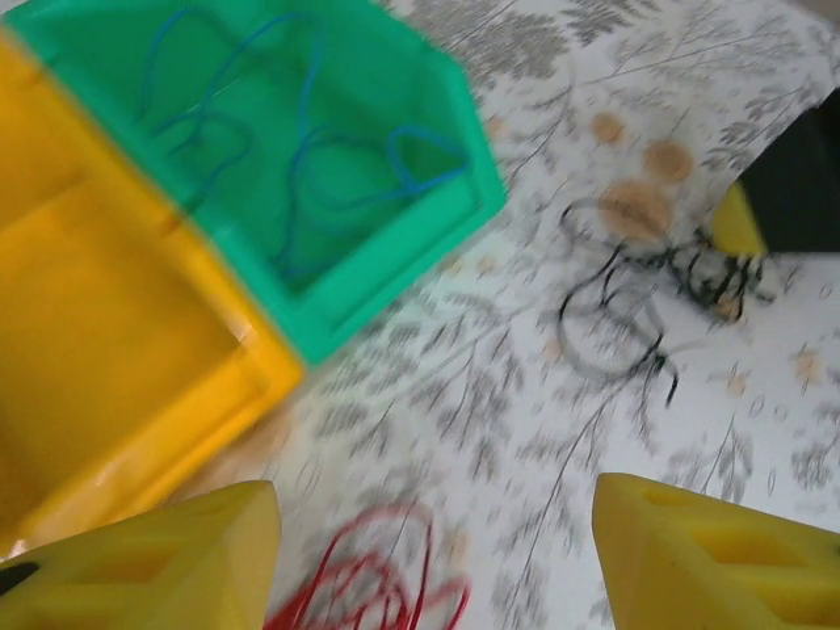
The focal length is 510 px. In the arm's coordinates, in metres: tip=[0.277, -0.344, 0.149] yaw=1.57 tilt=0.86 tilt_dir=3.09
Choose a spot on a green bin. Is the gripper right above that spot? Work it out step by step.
Green bin: at (453, 125)
Where the gripper would land: (415, 522)
Error right in the image: about 0.015 m
Error up in the image: about 0.155 m
Image right, in the arm's axes = (cos(yaw), sin(yaw)) = (cos(1.57), sin(1.57)) = (0.001, 1.000)
Image up, in the arm's axes = (-sin(yaw), cos(yaw)) = (-1.000, 0.001)
Move = error right * image right + error up * image up = 0.015 * (0.001, 1.000) + 0.155 * (-1.000, 0.001) = (-0.155, 0.015) m
New position = tip + move = (0.277, -0.344) + (-0.155, 0.015) = (0.122, -0.329) m
Distance to move = sqrt((-0.155)^2 + 0.015^2) = 0.156 m
Lined up (within 0.02 m)? 0.156 >= 0.02, so no
